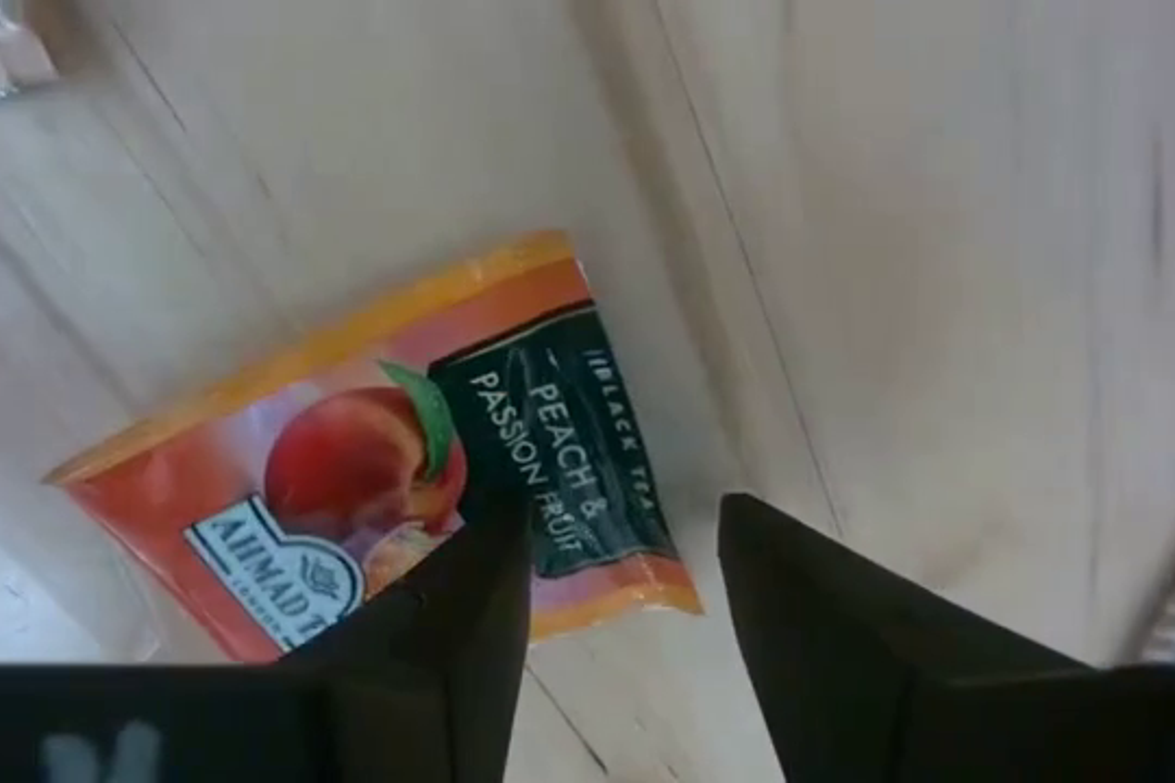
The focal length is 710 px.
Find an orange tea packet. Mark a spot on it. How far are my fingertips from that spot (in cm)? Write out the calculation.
Where the fingertips would meet: at (629, 517), depth ~ 10.9 cm
Orange tea packet: at (292, 486), depth ~ 10.4 cm
Ahead = object depth - fingertip depth = 10.4 - 10.9 = -0.5 cm
Right of the fingertips ~ -5.0 cm
Down from the fingertips ~ -0.5 cm
Straight-line distance = sqrt(ahead**2 + right**2 + down**2) = sqrt((-0.5)**2 + (-5.0)**2 + (-0.5)**2) = 5.0 cm
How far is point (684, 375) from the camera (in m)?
0.102
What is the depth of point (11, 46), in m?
0.081
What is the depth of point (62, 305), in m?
0.095
